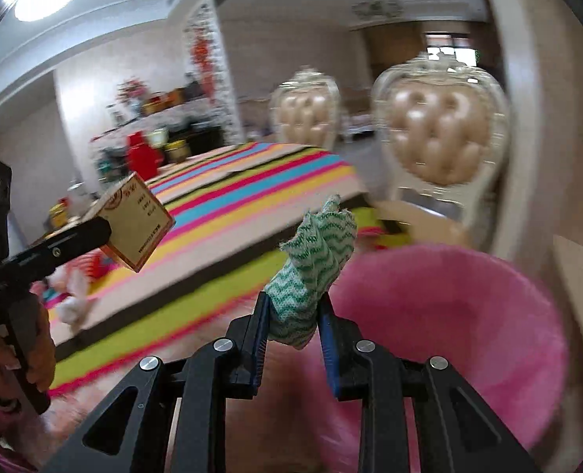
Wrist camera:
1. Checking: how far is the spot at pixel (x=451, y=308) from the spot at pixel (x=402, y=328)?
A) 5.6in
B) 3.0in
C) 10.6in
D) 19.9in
B
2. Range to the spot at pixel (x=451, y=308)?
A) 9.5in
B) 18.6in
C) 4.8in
A
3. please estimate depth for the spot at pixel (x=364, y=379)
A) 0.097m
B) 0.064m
B
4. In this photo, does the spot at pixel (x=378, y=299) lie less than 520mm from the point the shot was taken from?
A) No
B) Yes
B
